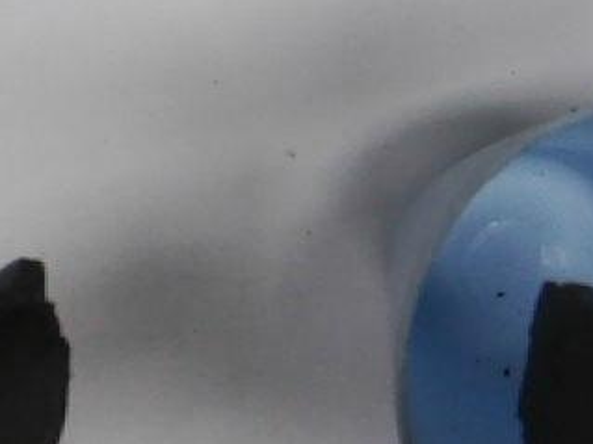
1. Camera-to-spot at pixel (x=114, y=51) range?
about 203 mm
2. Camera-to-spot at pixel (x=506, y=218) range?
about 207 mm
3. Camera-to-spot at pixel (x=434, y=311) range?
about 208 mm
